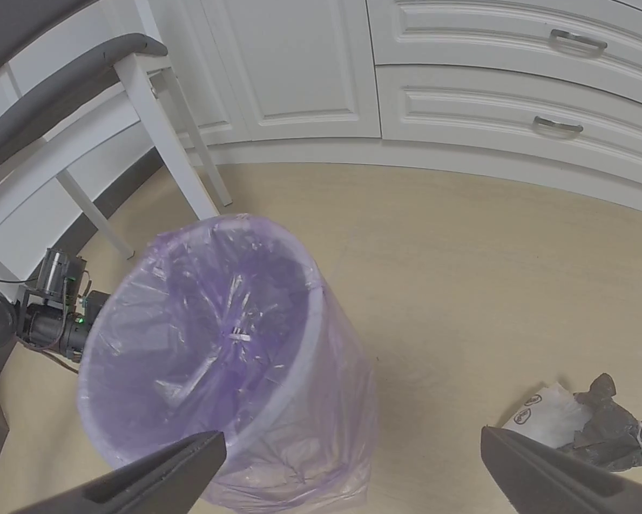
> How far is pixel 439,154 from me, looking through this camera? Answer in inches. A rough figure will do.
Looks like 26 in.
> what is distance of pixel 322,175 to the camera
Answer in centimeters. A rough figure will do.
That's 77 cm.
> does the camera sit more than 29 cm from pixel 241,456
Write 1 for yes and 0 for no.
0
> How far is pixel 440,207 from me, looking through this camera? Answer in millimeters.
582 mm from the camera.
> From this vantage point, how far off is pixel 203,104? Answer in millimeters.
I'd estimate 791 mm.
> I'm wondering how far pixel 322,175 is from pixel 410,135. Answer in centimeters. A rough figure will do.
26 cm or so.
